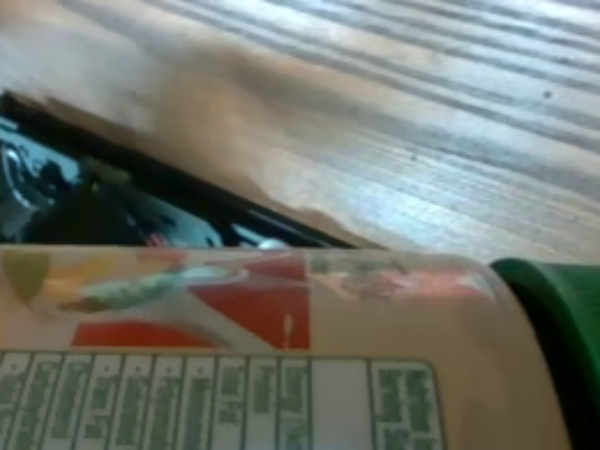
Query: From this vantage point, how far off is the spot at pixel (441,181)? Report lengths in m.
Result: 0.318 m
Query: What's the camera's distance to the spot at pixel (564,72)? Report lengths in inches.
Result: 9.7 in
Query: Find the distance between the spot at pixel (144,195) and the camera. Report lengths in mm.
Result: 449 mm
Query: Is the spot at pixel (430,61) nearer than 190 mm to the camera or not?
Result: No
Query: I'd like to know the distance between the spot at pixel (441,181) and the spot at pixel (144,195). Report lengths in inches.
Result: 7.9 in
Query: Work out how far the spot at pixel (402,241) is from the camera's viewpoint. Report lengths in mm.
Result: 365 mm
